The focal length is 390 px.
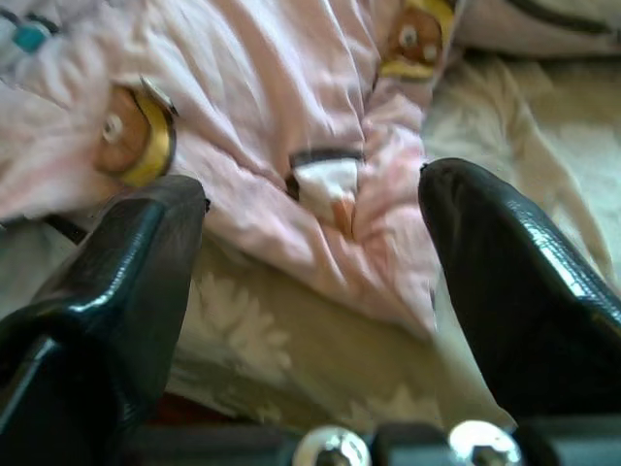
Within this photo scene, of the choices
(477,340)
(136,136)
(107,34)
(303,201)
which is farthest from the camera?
(107,34)

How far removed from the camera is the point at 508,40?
1.005 feet

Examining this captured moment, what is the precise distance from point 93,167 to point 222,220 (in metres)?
0.073

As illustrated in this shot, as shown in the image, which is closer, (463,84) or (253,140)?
(253,140)

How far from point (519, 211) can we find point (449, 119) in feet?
0.854

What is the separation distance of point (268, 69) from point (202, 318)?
0.166m

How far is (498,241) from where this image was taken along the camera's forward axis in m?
0.066

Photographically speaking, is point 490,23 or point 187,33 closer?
point 187,33

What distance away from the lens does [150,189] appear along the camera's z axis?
76 millimetres

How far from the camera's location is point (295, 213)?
22.7 cm

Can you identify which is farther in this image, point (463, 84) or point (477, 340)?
point (463, 84)

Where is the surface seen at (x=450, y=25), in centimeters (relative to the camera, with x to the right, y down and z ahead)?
(10.7, -15.0, 28.3)

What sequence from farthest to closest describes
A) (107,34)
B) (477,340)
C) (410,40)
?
(107,34), (410,40), (477,340)

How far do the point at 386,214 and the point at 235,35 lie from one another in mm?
146

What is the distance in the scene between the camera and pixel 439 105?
308mm

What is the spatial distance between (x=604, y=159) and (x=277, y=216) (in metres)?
0.231

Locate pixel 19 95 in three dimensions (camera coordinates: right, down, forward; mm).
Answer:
(-243, -114, 331)

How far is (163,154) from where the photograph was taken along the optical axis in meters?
0.201

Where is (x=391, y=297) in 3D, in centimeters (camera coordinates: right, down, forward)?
(4.6, 3.7, 20.7)

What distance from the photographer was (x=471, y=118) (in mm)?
299

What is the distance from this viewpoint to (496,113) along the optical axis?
29.9cm

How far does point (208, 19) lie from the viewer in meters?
0.237

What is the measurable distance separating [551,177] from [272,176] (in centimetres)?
18.8
